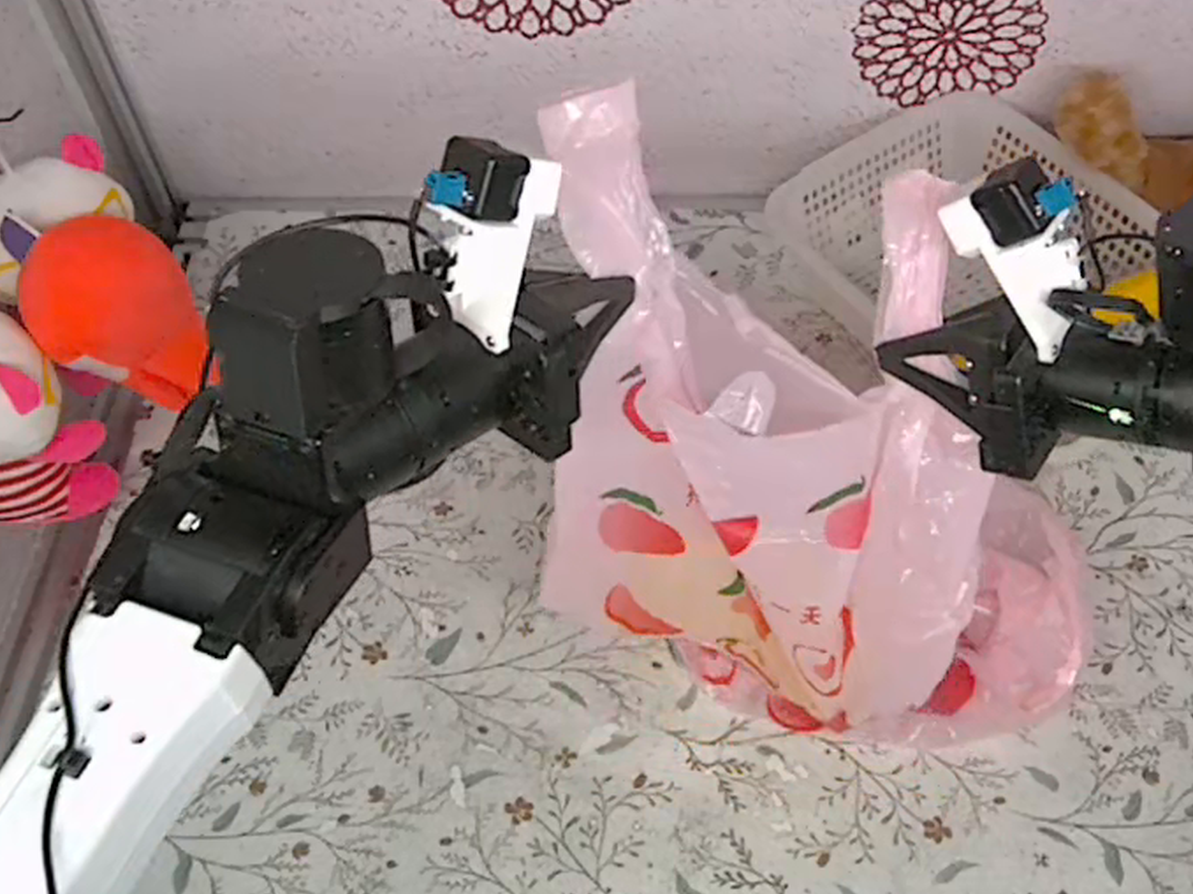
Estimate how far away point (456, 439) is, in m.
0.59
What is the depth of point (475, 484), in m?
1.04
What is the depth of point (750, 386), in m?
0.66
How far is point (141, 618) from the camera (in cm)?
48.1
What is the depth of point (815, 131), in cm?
121.9
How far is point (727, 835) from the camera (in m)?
0.87
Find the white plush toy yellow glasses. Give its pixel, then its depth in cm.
(20, 199), 97.2 cm
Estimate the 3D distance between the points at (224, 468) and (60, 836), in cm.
15.5
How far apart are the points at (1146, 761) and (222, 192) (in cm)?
97.3
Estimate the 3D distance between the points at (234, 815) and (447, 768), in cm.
14.2
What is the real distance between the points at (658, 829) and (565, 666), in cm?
13.8
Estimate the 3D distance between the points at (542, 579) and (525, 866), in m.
0.20
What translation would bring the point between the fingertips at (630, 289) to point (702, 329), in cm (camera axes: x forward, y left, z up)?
7.4, -3.7, -2.1
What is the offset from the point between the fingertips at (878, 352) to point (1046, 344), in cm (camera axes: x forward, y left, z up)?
-7.1, -7.3, 0.5
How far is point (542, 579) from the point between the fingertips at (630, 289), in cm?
22.1
